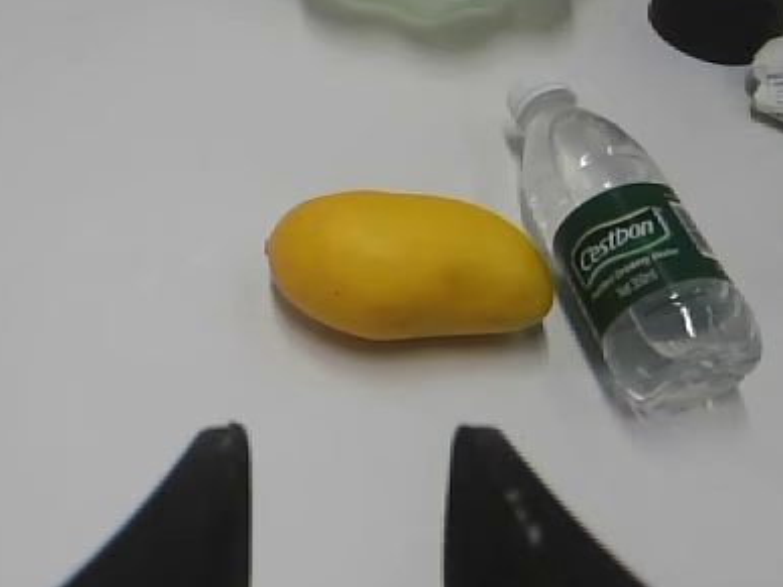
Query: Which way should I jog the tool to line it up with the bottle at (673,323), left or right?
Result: That's right.
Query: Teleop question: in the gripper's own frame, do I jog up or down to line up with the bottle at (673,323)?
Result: Shift down.
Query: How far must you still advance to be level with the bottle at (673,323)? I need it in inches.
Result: 10.0 in in the pointing direction.
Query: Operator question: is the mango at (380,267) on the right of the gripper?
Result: Yes.
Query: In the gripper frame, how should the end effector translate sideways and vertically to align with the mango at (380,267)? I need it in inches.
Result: Shift 0.7 in right and 3.2 in down.
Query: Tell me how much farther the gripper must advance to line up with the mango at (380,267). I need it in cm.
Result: Roughly 26.4 cm ahead of the tips.
